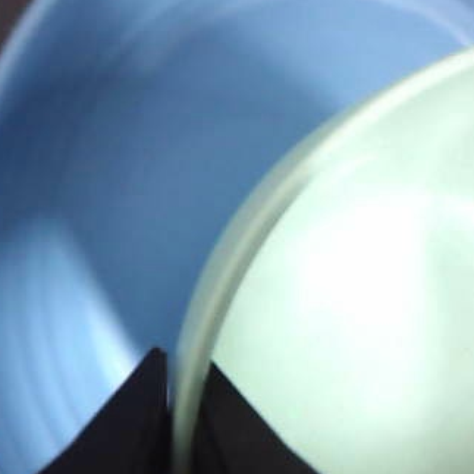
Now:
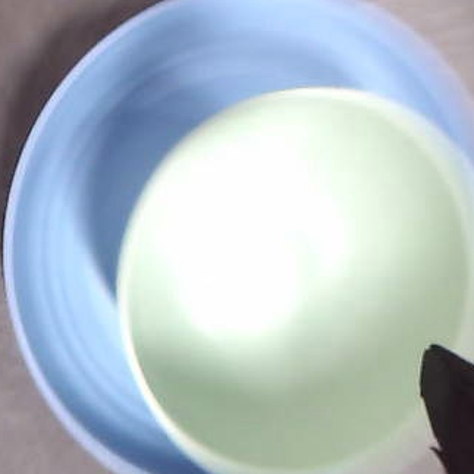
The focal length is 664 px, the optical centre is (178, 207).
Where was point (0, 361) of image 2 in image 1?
out of view
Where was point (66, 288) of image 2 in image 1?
[55, 336]
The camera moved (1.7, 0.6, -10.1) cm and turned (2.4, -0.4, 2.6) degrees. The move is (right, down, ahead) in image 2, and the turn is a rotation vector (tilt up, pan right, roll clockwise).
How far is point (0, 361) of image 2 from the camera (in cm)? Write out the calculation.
Match in image 1: out of view, so can't triangulate
Estimated depth ~ 25.8 cm
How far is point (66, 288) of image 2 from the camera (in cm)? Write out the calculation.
Match in image 1: (55, 336)
Lens distortion: small
With the camera's turn undone = (55, 336) rotated by (-2.4, 0.4, -2.6) degrees = (65, 370)
Parallax in y = 370 - 288 = 82 px
Pixels from centre = 370 - 207 = 163 px
Depth = (focal length * move down - pixels from centre * move ahead) / parallax = (664 * 0.6 - 163 * (-10.1)) / 82 = (398.4 - (-1646.3)) / 82 = 2044.7 / 82 = 24.9 cm
